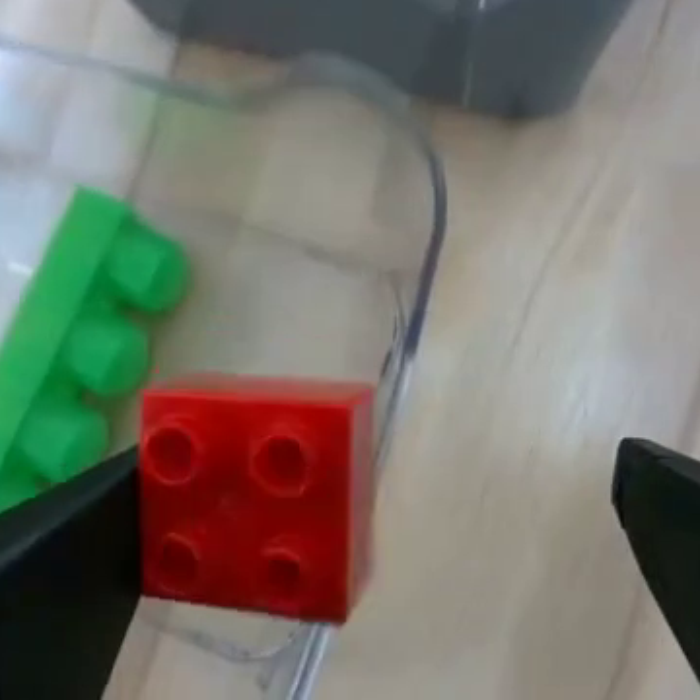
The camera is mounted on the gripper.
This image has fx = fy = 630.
tcp to the green brick at (55, 360) along the approach axis, how far
Options: 26.6cm | 15.3cm | 8.8cm
8.8cm
What's the distance from my viewpoint to the red brick at (255, 498)?
Options: 8.7cm | 17.0cm | 63.8cm | 32.9cm
8.7cm
How big is the sideways gap from the hand to the green brick at (55, 360), and which way?
Options: 9.9cm to the right | 9.9cm to the left
9.9cm to the left
